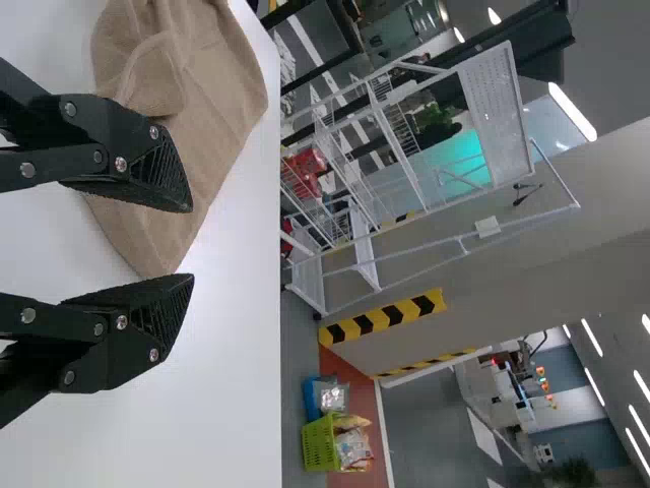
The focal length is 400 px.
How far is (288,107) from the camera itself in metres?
3.799

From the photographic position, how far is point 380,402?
3007 millimetres

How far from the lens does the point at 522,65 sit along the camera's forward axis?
2.066 meters

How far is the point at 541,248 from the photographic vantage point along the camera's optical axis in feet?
6.830

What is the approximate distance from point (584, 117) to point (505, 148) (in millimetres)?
3894

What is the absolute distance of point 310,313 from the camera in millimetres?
2506

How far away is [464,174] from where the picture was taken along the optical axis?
2.439 m

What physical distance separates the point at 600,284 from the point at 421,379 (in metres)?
2.555

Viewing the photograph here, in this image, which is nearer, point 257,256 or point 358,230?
point 257,256

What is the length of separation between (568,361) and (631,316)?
4.939 metres

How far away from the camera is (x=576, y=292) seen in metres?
2.261

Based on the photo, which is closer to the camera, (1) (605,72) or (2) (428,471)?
(2) (428,471)

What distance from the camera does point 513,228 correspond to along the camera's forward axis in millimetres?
2231

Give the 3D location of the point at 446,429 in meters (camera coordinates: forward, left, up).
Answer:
(4.516, -1.325, -2.140)

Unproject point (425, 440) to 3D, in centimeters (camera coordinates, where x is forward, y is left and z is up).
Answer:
(363.2, -87.1, -182.3)

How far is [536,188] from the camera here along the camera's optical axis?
87.92 inches

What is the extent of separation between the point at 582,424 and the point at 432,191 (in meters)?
10.228

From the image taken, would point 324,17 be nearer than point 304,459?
No

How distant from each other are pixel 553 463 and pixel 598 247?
1030.3cm

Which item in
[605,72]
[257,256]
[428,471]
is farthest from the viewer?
[605,72]

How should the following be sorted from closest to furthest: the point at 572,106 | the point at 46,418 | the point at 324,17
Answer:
the point at 46,418 → the point at 572,106 → the point at 324,17

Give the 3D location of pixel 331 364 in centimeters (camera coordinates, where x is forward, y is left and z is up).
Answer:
(252.2, -1.2, -77.6)

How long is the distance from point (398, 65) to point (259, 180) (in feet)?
3.987
